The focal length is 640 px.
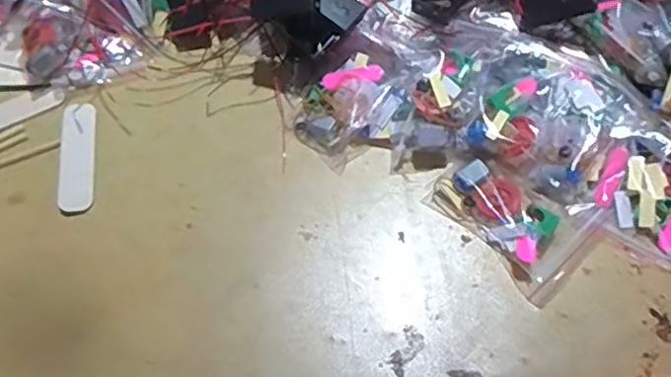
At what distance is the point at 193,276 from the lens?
479 mm

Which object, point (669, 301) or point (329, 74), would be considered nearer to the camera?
point (669, 301)

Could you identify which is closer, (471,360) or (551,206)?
(471,360)

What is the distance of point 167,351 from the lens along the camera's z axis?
45.4 centimetres

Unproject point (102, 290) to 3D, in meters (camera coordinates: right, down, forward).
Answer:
(-0.175, 0.077, 0.480)

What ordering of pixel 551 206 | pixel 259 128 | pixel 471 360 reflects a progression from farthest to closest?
pixel 259 128, pixel 551 206, pixel 471 360

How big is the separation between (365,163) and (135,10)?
0.25m

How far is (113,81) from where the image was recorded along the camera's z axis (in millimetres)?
568

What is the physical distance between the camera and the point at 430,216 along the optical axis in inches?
19.34

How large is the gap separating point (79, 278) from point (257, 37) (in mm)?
256

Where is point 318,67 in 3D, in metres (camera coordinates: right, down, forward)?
(-0.015, -0.102, 0.537)

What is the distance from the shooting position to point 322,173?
0.52m

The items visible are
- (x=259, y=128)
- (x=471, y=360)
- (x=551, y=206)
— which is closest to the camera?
(x=471, y=360)

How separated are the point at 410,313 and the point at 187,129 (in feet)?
0.79

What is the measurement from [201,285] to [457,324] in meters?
0.19

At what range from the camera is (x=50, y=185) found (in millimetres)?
517

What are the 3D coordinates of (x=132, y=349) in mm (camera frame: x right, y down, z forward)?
(-145, 115, 455)

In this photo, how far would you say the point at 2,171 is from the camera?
20.78 inches

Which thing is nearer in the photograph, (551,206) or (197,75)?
(551,206)

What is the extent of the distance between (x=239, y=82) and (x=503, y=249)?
0.27 metres

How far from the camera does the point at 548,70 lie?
0.52 m

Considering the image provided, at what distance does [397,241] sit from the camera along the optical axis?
48.4 centimetres

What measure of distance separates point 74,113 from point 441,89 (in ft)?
1.02
